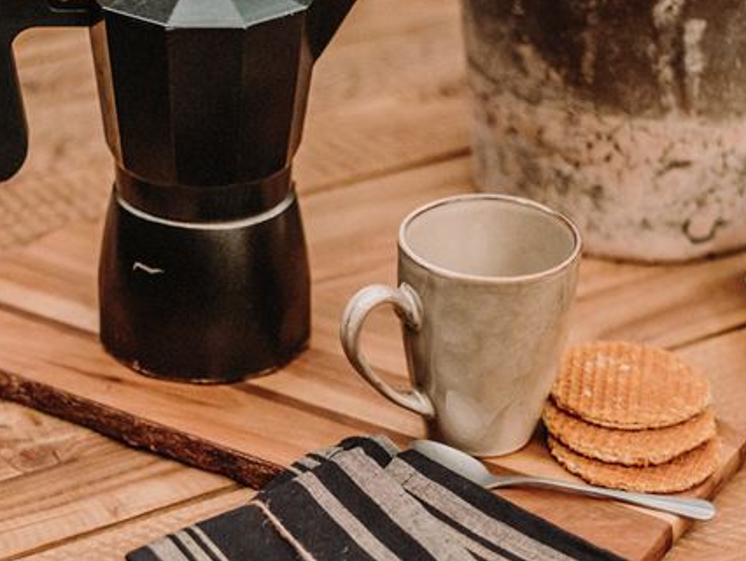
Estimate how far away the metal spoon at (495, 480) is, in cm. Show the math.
Opposite edges: (420, 453), (713, 517)
Physical span across the view ~ 15.3 cm
Span in the image = sqrt((713 - 420)**2 + (517 - 453)**2) = 300 px
Focal length ~ 1690 px
Distance = focal length * physical span / span in the image = 1690 * 15.3 / 300 = 86.2 cm
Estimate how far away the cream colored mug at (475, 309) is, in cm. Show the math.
Opposite edges: (520, 197), (429, 438)
Physical span across the view ~ 13.1 cm
Span in the image = sqrt((520 - 429)**2 + (438 - 197)**2) = 258 px
Distance = focal length * physical span / span in the image = 1690 * 13.1 / 258 = 85.8 cm
